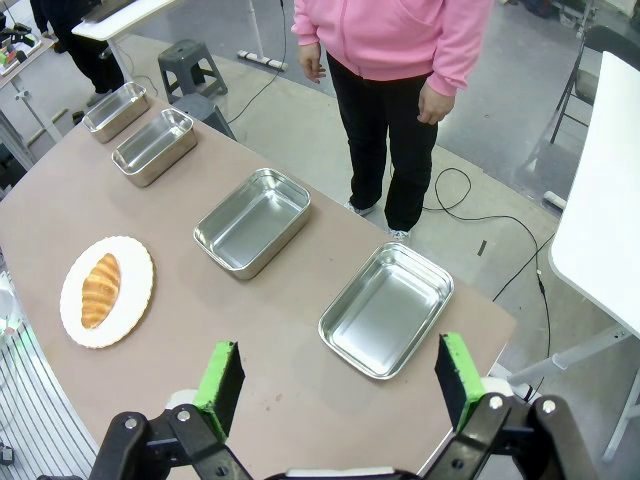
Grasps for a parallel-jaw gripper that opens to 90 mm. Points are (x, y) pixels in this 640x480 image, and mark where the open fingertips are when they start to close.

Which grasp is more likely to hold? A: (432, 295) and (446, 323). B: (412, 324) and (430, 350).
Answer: B

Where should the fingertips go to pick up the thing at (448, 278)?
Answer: [[343, 274], [371, 295]]

